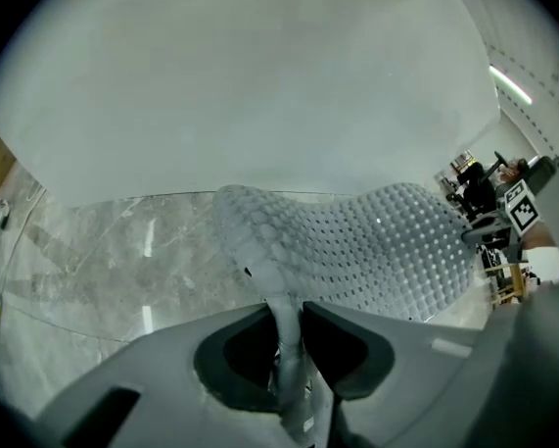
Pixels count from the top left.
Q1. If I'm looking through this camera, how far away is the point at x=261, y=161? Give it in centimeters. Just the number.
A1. 32

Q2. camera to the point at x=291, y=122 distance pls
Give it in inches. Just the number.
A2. 10

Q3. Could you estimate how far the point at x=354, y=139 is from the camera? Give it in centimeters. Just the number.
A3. 30

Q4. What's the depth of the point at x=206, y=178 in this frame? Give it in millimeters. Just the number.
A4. 328

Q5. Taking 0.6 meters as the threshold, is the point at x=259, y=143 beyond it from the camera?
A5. No.

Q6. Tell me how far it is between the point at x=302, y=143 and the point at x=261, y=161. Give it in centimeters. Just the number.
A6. 10

